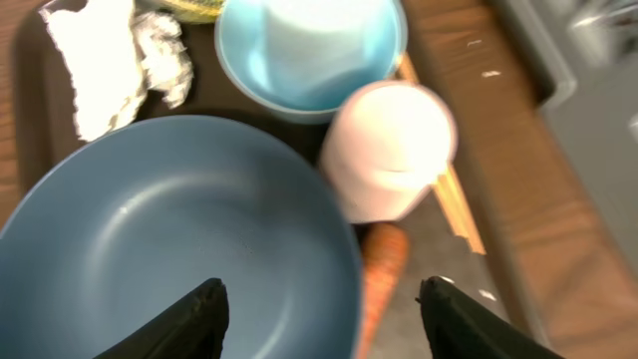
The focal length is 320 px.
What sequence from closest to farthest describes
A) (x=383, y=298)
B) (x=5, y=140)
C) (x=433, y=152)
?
1. (x=433, y=152)
2. (x=383, y=298)
3. (x=5, y=140)

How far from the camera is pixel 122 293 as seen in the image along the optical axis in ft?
0.69

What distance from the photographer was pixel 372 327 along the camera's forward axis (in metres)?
0.19

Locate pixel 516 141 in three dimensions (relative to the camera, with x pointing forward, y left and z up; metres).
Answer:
(0.241, -0.146, 0.029)

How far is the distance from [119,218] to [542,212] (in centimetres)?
29.7

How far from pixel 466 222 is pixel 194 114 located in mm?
210

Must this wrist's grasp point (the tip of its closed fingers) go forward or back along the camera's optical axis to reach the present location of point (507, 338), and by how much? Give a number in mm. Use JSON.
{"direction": "back", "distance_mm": 39}

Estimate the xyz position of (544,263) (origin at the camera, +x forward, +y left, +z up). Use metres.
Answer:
(0.221, -0.154, -0.057)

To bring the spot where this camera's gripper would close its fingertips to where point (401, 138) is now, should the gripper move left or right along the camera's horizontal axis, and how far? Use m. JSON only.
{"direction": "right", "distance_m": 0.038}

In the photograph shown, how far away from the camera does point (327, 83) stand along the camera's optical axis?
0.21 metres

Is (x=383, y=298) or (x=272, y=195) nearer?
(x=383, y=298)

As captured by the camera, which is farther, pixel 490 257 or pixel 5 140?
pixel 5 140

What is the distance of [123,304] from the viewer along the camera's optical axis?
0.21m

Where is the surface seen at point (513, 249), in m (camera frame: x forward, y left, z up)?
(0.222, -0.133, -0.048)

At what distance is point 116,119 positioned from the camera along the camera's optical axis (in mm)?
217

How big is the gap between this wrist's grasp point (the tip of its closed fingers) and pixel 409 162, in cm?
8.1

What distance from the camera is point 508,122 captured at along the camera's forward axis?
0.24 meters

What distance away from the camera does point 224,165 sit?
229mm

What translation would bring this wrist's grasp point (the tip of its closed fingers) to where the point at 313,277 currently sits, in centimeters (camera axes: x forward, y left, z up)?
(11.7, 0.4, -3.0)

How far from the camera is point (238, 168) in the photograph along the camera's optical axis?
0.23 metres

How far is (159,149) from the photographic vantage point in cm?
22.4

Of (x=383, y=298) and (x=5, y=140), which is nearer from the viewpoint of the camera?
(x=383, y=298)

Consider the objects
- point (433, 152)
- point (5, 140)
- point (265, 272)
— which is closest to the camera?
point (433, 152)

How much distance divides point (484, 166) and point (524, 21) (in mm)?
112

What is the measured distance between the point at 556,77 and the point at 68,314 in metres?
0.36

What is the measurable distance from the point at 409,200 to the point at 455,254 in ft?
0.24
